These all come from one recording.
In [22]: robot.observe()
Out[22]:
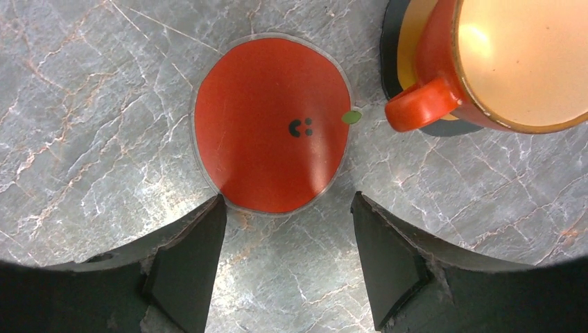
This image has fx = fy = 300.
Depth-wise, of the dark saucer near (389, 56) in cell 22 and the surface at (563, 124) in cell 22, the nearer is the surface at (563, 124) in cell 22.
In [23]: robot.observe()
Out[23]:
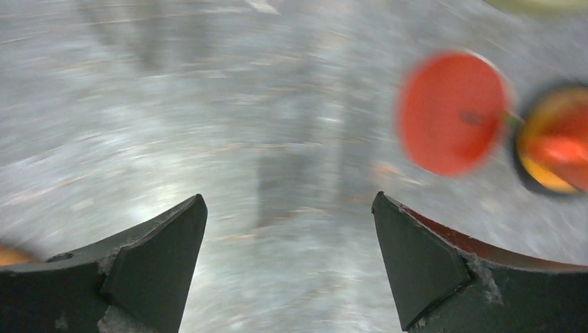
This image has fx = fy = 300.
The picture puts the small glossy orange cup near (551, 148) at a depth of 16.1 centimeters.
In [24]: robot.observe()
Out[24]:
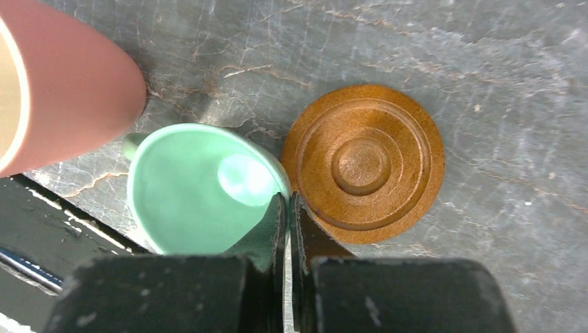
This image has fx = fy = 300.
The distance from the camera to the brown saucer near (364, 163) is 20.6 centimeters.
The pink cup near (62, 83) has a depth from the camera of 12.2 centimeters.
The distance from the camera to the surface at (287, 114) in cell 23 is 20.8 centimeters.
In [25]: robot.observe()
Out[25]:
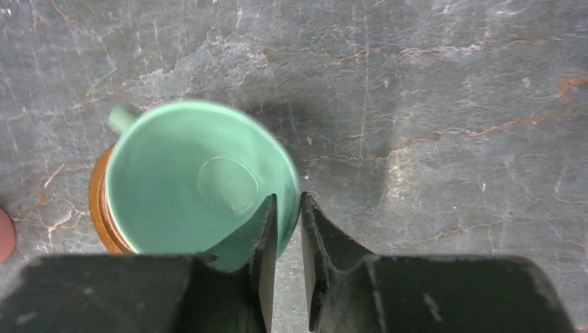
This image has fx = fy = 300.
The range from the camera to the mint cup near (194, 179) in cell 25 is 18.2 centimeters.
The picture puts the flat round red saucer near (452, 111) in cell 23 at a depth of 20.8 centimeters.
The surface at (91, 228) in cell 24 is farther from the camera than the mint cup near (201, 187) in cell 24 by 4.8 centimeters.
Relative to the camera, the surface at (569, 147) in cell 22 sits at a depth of 16.0 centimeters.
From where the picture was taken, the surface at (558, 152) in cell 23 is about 15.9 centimeters away.
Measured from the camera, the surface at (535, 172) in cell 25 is 16.6 centimeters away.
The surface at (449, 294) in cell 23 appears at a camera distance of 7.9 centimeters.
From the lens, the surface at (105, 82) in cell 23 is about 20.6 centimeters away.
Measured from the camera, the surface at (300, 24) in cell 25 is 18.2 centimeters away.
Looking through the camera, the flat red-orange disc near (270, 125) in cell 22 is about 14.6 centimeters away.
